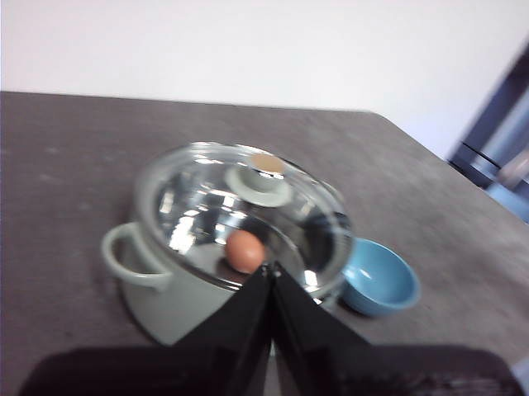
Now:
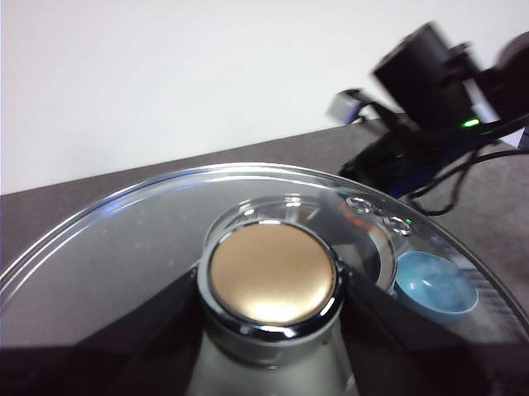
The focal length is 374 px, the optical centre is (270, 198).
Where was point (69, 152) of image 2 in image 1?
out of view
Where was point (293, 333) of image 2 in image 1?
moved
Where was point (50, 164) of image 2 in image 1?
out of view
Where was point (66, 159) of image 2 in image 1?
out of view
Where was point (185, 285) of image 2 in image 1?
on the gripper
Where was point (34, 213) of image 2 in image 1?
out of view
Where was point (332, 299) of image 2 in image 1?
moved
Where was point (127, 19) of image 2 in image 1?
out of view
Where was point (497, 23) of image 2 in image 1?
[455, 48]
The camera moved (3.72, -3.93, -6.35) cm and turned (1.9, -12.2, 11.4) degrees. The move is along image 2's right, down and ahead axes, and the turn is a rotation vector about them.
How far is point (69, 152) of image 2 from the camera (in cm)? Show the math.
Same point in image 1: out of view, so can't triangulate
Estimated depth ~ 79.0 cm
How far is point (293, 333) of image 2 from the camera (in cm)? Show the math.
Same point in image 1: it moved, so can't triangulate
Estimated depth ~ 9.1 cm
